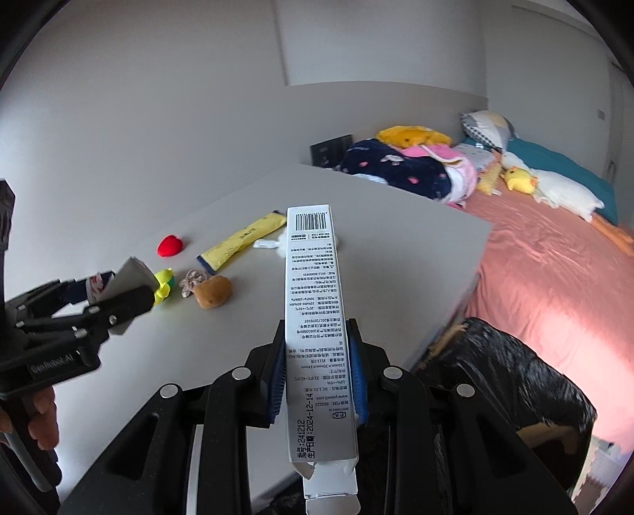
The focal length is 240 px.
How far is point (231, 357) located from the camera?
21.3 cm

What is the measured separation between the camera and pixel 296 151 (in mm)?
588

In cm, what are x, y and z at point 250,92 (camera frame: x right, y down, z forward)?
(-15.1, -39.0, 42.2)

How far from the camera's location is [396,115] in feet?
2.566

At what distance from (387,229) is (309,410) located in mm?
290

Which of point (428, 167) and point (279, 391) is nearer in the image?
point (279, 391)

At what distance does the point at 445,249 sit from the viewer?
0.287 meters

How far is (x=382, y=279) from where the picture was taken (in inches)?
10.41

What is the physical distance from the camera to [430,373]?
0.284 m

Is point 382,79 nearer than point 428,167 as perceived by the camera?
No

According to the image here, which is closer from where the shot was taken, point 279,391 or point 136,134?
point 279,391

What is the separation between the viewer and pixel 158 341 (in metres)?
0.229

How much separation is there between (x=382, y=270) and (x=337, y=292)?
17.3cm

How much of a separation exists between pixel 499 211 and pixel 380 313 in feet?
3.191

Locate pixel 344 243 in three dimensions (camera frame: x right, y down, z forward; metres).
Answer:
(0.034, -0.033, 0.322)

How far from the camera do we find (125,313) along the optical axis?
11.1 centimetres

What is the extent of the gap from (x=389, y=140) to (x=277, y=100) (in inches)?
15.22
